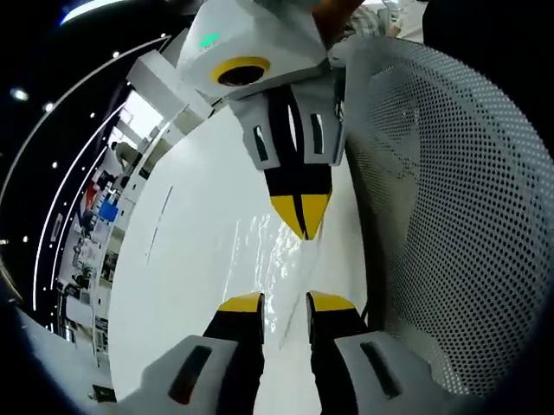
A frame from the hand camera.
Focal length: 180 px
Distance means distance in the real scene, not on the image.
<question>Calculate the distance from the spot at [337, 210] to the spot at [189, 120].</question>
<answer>approx. 4.382 m</answer>
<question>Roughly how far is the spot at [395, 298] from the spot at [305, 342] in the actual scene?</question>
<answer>approx. 0.104 m</answer>
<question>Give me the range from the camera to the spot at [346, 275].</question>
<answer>approx. 0.177 m</answer>
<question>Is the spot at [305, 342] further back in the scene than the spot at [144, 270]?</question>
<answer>no</answer>
